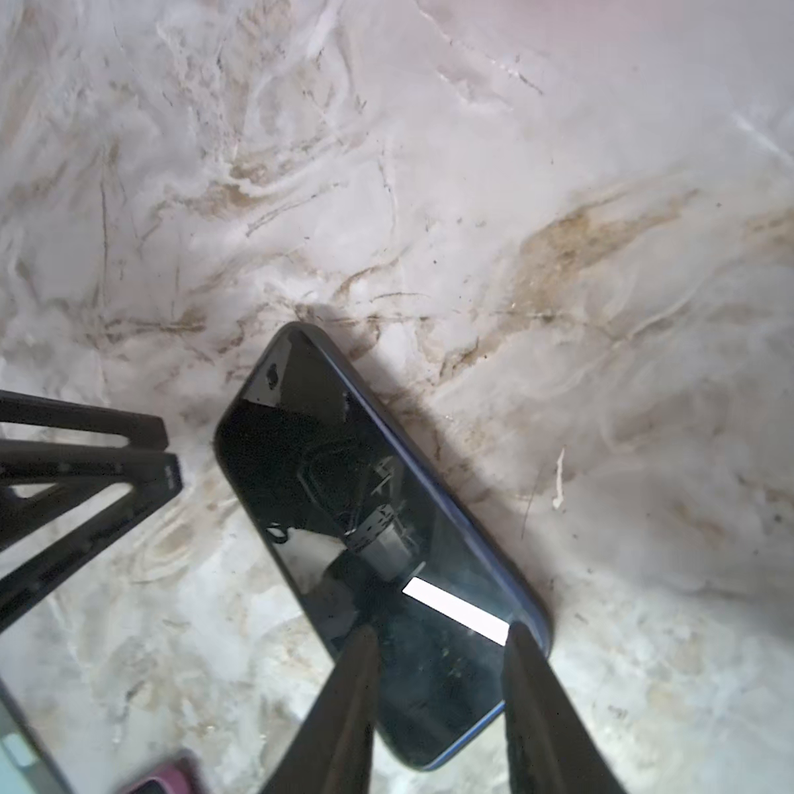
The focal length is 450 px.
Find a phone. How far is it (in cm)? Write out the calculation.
Location: (386, 558)
Endpoints: (242, 387), (496, 715)
Size in pixels = sqrt((496 - 242)^2 + (715 - 387)^2) = 415 px
Real size ≈ 14.8 cm
Depth = focal length * real size / size in pixels = 450 * 14.8 / 415 = 16.0 cm
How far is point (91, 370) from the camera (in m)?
0.250
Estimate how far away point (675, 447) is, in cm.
13.5
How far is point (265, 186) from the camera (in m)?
0.209
